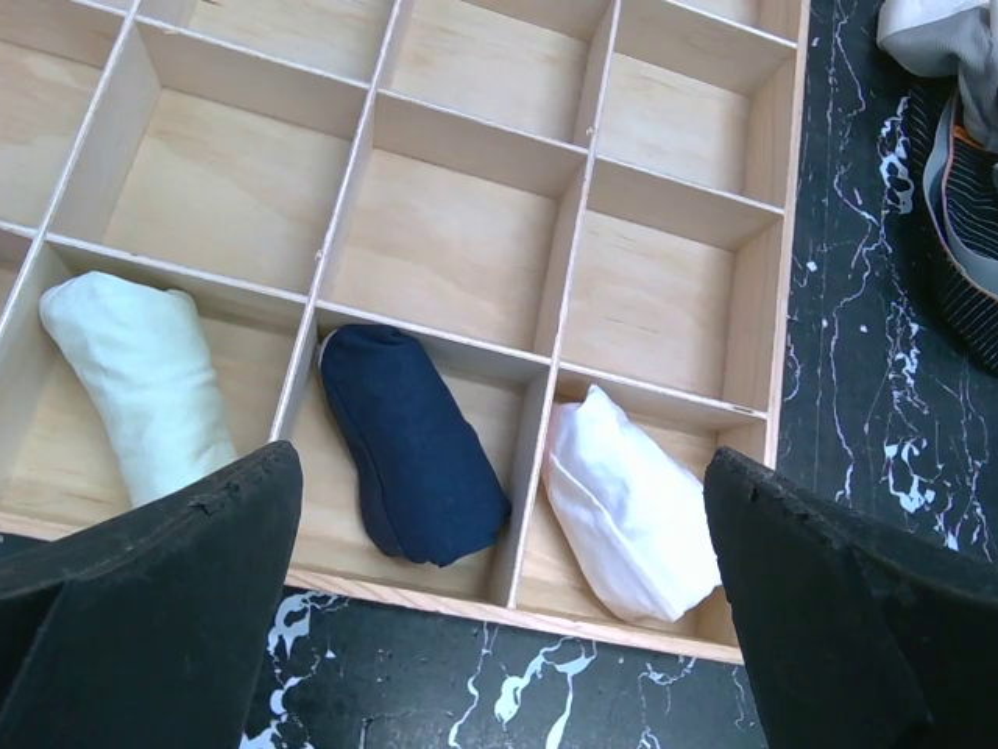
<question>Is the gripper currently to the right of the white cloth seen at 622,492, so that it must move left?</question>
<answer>No</answer>
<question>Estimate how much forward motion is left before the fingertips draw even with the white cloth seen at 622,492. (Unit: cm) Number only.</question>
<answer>7.0</answer>
